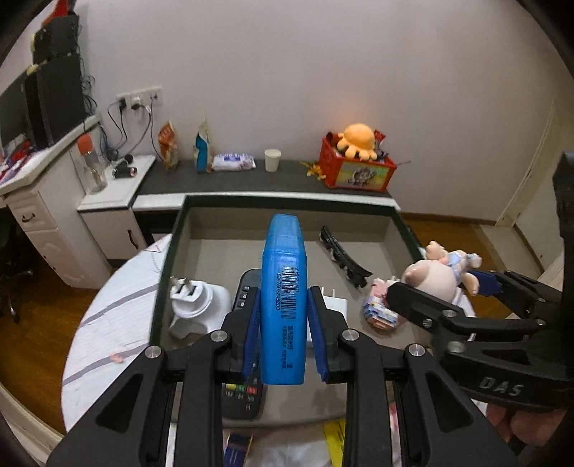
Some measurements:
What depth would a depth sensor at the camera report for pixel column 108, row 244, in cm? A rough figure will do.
roughly 82 centimetres
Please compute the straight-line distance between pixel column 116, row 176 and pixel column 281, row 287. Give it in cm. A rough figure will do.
roughly 102 centimetres
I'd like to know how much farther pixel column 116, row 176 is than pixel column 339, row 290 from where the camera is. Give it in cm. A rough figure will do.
roughly 51 centimetres
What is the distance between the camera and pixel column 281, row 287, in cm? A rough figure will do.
roughly 11 centimetres
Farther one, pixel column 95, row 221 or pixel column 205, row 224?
pixel column 95, row 221
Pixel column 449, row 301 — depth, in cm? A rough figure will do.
roughly 10 centimetres
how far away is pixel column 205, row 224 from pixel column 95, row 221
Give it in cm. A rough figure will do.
roughly 83 centimetres
